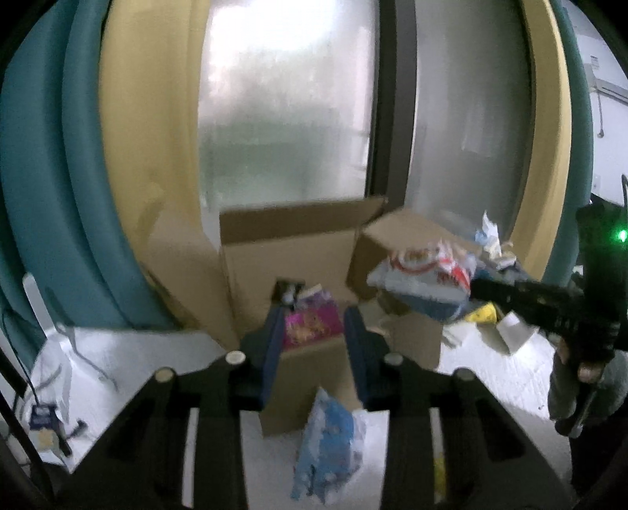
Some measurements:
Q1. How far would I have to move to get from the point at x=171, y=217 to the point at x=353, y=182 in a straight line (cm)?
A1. Roughly 34 centimeters.

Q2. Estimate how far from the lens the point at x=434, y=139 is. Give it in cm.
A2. Roughly 40 centimeters.

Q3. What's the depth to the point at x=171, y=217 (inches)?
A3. Roughly 10 inches.

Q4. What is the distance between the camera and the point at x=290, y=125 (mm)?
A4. Roughly 362 millimeters.

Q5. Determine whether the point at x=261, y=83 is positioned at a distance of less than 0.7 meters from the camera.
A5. Yes.

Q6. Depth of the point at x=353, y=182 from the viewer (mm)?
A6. Roughly 452 millimeters.

